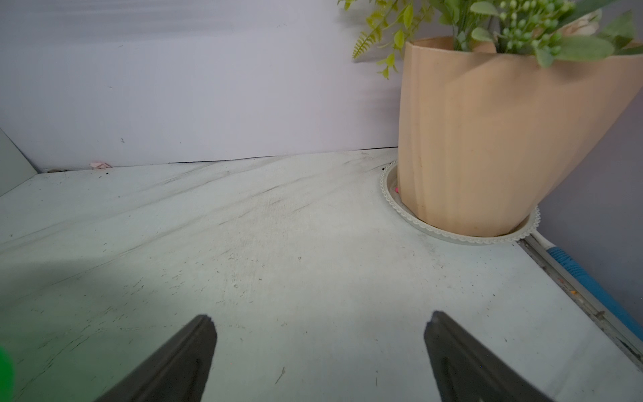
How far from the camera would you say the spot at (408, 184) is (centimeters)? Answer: about 28.9 centimeters
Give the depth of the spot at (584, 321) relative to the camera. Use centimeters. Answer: about 20.2 centimeters
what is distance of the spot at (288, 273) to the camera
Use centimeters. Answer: about 25.4 centimeters
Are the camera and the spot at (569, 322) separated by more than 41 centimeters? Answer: nope
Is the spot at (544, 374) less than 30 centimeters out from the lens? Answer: yep
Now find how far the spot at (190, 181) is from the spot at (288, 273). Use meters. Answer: about 0.280 meters
